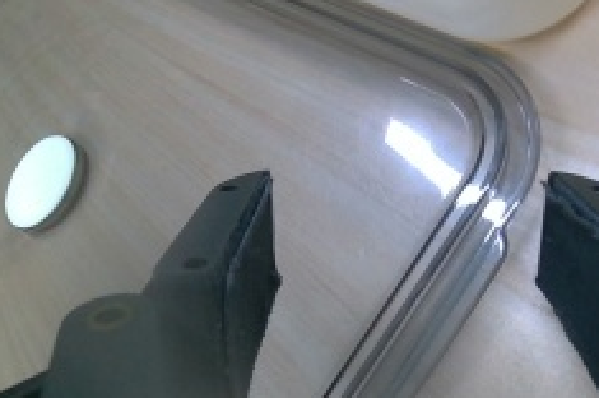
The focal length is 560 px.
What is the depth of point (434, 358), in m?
0.119
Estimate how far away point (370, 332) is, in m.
0.127
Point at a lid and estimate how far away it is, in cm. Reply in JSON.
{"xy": [133, 44], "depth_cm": 21.3}
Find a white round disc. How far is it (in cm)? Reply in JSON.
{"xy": [44, 179], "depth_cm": 20.0}
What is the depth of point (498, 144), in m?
0.131
